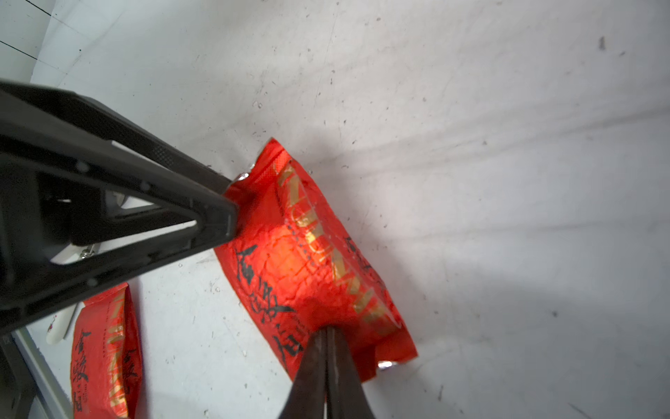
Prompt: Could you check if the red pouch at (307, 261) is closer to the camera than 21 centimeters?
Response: yes

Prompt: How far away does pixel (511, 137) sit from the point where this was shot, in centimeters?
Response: around 9.1 centimeters

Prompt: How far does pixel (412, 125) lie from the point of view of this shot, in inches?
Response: around 4.2 inches

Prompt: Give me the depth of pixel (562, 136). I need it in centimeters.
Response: around 8.4 centimeters

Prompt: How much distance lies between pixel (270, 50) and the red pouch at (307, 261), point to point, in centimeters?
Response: around 13.6 centimeters

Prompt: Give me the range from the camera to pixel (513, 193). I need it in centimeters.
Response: around 8.8 centimeters

